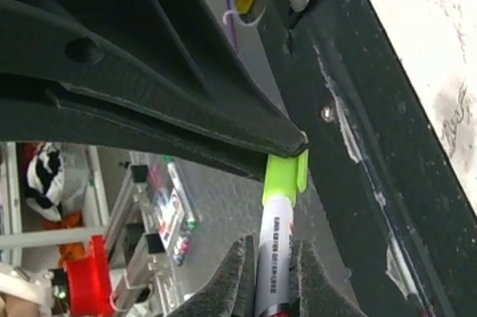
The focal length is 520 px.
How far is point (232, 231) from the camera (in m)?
0.56
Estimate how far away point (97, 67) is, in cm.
14.4
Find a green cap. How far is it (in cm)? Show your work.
Position in the image: (287, 176)
Edge pixels: (265, 177), (307, 177)
Apparent span = 307 - 265 = 42 px
Real span ≈ 1.5 cm
Depth = focal length × real span / apparent span = 520 × 1.5 / 42 = 18.6 cm
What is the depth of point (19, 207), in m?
1.94
